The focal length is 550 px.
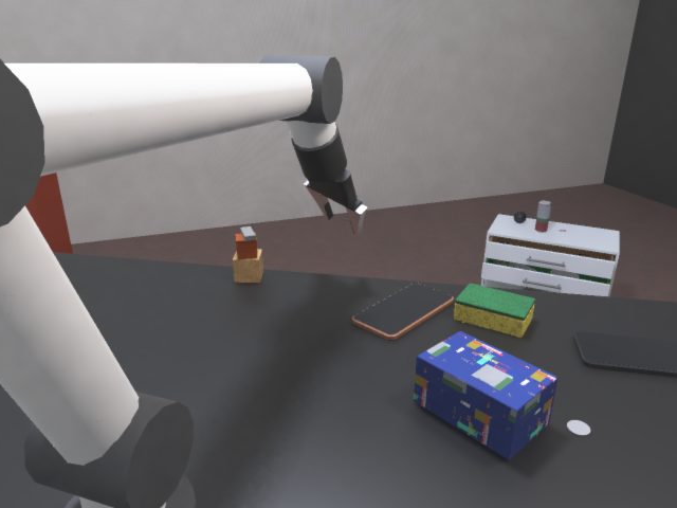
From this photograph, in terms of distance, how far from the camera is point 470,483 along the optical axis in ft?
1.648

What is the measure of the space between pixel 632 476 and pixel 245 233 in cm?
59.3

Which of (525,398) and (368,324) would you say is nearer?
(525,398)

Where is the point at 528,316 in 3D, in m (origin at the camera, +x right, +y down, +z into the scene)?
(0.258, 0.086, 0.740)

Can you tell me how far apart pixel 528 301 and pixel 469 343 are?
194 mm

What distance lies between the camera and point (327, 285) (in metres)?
0.875

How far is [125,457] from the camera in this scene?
0.361 m

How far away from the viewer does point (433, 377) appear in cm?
57.5

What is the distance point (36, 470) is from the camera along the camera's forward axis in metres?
0.383

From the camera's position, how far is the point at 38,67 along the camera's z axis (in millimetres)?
295

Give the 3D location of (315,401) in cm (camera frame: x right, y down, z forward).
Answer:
(-2.5, 16.4, 60.9)

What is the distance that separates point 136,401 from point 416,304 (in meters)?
0.486

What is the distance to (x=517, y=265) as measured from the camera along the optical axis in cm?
242.8

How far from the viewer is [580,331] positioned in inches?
28.76

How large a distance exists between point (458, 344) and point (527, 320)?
180 millimetres

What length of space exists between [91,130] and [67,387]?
5.91 inches

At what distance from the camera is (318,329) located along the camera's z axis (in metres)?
0.750

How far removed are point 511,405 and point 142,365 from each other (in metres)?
0.433

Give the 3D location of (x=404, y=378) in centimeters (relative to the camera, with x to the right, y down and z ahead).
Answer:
(7.9, 14.8, 64.9)
